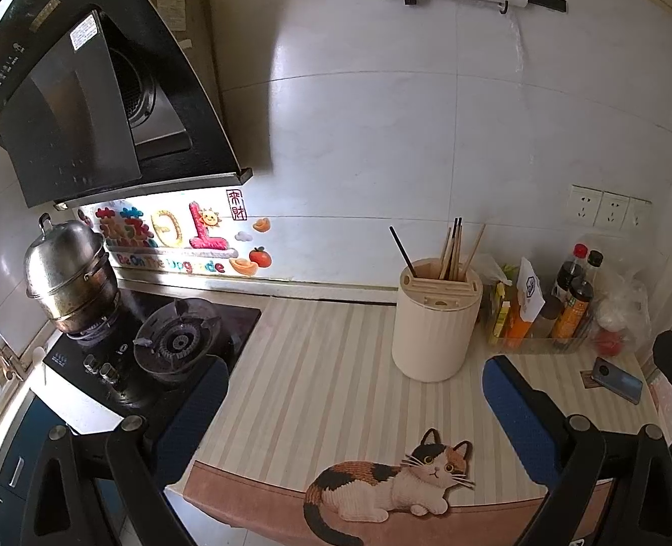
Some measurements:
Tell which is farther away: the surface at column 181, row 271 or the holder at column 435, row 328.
Of the surface at column 181, row 271 and the holder at column 435, row 328, the camera is farther from the surface at column 181, row 271.
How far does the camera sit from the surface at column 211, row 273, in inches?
The surface at column 211, row 273 lies at roughly 31.3 in from the camera.
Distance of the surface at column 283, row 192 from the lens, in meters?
The z-distance from the camera to the surface at column 283, row 192 is 0.601 m.
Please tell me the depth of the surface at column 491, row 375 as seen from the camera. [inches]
Relative to the camera, the surface at column 491, row 375 sits at a depth of 4.1 in.
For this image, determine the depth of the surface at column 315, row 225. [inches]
The distance between the lens and the surface at column 315, row 225 is 25.0 in.
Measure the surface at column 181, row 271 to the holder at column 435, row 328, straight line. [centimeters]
The real-world distance between the surface at column 181, row 271 and the holder at column 435, row 328 is approximately 71.3 cm.
